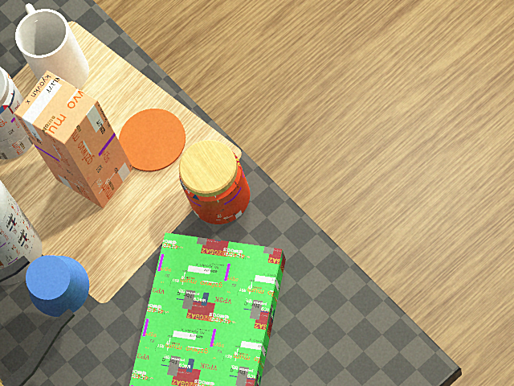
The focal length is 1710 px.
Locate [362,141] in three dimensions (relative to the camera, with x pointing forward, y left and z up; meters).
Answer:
(3.151, -0.194, 0.094)

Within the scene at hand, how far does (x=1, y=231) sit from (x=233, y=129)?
1246 millimetres

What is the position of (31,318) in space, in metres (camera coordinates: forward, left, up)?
(2.095, 0.276, -0.153)

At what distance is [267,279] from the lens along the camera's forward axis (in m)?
2.03

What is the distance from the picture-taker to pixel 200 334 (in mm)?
2019

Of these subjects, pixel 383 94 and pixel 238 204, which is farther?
pixel 383 94

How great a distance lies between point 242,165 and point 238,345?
24.8 centimetres

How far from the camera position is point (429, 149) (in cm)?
312.7

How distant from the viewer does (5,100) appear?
6.792ft

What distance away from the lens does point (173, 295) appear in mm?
2042

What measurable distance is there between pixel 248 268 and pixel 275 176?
43.92 inches

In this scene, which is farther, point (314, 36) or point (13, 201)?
point (314, 36)

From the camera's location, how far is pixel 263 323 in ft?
6.60

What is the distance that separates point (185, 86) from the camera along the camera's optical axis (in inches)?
127.86

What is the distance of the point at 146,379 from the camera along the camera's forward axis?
2007 mm

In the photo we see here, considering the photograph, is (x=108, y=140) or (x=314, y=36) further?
(x=314, y=36)

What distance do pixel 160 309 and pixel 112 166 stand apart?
19.1 centimetres
